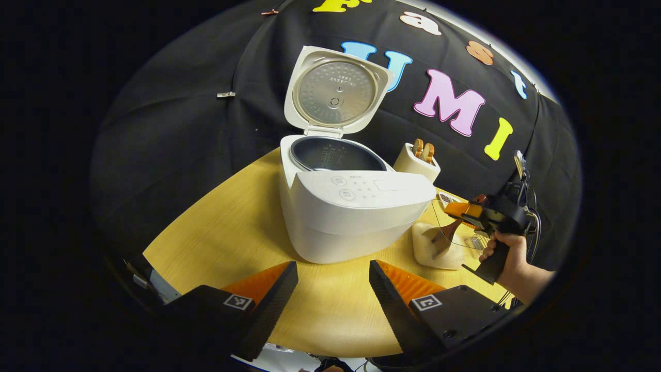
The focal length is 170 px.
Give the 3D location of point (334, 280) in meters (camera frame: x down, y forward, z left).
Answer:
(0.184, 0.255, -0.004)

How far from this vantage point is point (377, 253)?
1.070ft

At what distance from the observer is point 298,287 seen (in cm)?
23.0

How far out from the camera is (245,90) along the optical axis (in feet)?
1.942

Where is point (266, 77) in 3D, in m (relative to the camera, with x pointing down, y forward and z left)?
(-0.619, 0.576, 0.319)

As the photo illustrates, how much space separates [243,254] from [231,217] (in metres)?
0.104

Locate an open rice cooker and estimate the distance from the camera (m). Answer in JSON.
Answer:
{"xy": [356, 214], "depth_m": 0.173}

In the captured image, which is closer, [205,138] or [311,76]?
[311,76]

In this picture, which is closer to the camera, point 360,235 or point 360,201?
point 360,201

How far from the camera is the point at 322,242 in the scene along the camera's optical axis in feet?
0.689

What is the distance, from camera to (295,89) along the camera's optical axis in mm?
293

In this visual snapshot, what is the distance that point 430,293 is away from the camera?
72 mm

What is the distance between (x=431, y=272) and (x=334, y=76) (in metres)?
0.566

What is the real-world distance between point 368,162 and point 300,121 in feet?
0.660

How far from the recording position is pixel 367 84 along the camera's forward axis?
31.8 cm

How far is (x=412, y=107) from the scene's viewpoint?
1.919 ft

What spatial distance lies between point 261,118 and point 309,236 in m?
0.765

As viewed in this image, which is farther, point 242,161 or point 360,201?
point 242,161
